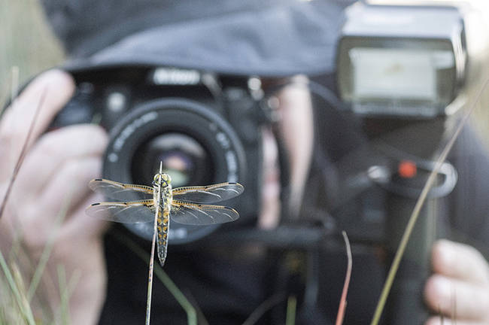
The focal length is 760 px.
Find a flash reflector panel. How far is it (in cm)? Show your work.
Position in the image: (400, 59)
Edges: (338, 67), (465, 52)
Apparent size = √((465 - 338)² + (67 - 52)²) = 128 px
Physical size ≈ 7.6 cm
Depth = focal length × physical size / apparent size = 760 × 7.6 / 128 = 45.1 cm
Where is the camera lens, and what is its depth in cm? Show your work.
Position in the image: (173, 160)
Edges: (133, 158), (213, 164)
Apparent size = √((213 - 133)² + (164 - 158)²) = 80 px
Physical size ≈ 4.4 cm
Depth = focal length × physical size / apparent size = 760 × 4.4 / 80 = 41.8 cm
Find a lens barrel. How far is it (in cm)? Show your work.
Position in the image: (178, 152)
Edges: (109, 143), (246, 164)
Apparent size = √((246 - 109)² + (164 - 143)²) = 139 px
Physical size ≈ 7.6 cm
Depth = focal length × physical size / apparent size = 760 × 7.6 / 139 = 41.6 cm
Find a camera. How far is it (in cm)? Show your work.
Position in the image: (174, 130)
Edges: (76, 91), (259, 166)
Apparent size = √((259 - 76)² + (166 - 91)²) = 198 px
Physical size ≈ 11.1 cm
Depth = focal length × physical size / apparent size = 760 × 11.1 / 198 = 42.6 cm
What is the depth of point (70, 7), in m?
0.597
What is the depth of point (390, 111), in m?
0.470
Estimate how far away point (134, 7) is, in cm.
59.1
